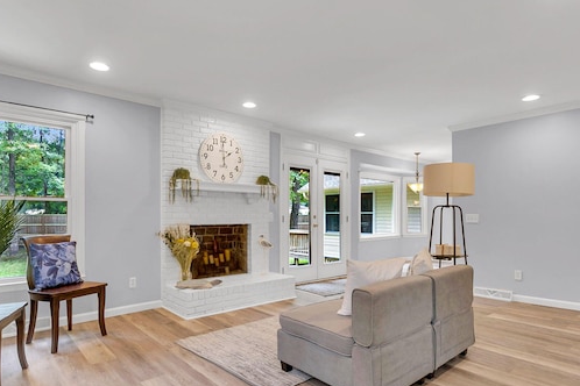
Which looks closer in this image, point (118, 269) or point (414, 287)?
point (414, 287)

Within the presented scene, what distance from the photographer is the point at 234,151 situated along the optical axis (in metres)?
4.95

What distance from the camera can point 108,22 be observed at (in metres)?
2.58

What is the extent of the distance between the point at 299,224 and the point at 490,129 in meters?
3.18

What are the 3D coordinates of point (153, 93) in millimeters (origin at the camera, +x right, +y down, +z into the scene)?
(-1588, -1149, 4103)

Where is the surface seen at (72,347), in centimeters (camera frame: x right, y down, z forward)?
(-189, 134, 300)

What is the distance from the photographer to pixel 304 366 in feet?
7.90

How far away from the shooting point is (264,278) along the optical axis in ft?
15.6

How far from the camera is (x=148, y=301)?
13.7 feet

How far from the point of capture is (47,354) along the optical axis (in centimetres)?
285

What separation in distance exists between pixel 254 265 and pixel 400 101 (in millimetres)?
2932

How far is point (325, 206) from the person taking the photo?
643 cm

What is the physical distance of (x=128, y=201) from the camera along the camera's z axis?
160 inches

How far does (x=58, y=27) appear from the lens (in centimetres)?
264

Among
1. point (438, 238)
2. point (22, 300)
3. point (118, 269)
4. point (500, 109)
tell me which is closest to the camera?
point (22, 300)

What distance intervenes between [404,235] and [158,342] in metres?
6.43

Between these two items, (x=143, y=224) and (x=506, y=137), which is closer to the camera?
(x=143, y=224)

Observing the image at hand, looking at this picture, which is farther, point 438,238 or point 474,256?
point 438,238

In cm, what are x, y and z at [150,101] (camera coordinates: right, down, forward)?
(-168, -110, 426)

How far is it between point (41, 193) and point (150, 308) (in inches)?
68.5

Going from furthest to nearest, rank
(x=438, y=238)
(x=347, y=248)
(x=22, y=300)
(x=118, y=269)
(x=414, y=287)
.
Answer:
(x=438, y=238) → (x=347, y=248) → (x=118, y=269) → (x=22, y=300) → (x=414, y=287)

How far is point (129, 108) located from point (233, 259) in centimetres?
244

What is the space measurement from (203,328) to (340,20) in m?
3.04
